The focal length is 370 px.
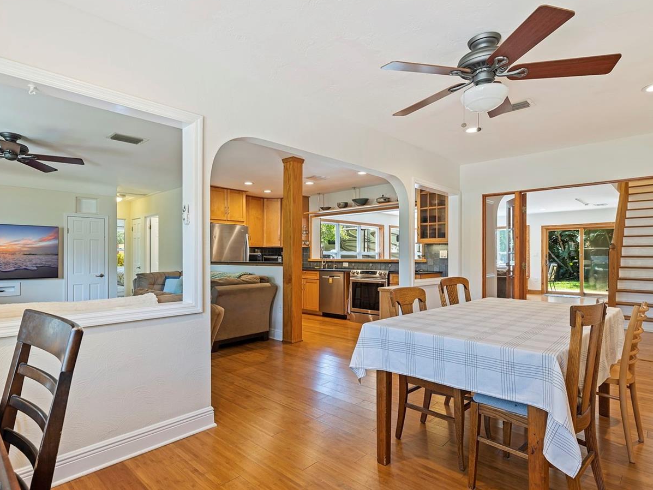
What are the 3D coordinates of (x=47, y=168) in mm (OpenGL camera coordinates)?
(-3313, 896, -4247)

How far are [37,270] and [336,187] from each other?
210 inches

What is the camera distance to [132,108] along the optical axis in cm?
208

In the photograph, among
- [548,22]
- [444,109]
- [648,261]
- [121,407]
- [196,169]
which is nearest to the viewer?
[548,22]

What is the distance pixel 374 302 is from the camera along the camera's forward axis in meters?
6.06

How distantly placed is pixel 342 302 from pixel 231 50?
4.69 m

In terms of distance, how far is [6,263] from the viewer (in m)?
5.59

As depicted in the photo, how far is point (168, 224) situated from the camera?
687 centimetres

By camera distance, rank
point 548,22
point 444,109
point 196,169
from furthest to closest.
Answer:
point 444,109 → point 196,169 → point 548,22

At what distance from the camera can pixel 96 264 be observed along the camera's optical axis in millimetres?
6477

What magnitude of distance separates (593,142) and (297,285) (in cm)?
388

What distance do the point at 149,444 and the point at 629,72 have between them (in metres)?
4.10

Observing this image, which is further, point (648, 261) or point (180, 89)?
point (648, 261)

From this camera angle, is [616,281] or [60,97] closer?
[60,97]

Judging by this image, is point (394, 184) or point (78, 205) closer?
point (394, 184)

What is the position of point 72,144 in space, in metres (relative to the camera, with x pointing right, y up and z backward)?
(-3.00, 1.18, -4.26)

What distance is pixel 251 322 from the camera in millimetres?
4540

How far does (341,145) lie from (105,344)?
2.53 metres

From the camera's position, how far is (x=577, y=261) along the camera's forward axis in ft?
33.4

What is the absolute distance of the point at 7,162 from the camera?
194 inches

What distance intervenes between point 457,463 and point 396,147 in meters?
3.23

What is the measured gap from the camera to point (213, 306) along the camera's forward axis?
10.3 feet

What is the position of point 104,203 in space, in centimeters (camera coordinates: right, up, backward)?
(-407, 75, -660)
